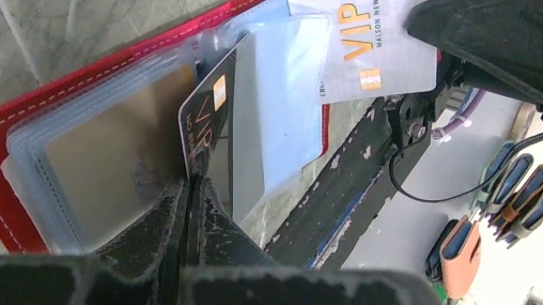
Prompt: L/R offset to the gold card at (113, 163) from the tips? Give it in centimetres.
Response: Should be 3.2 cm left.

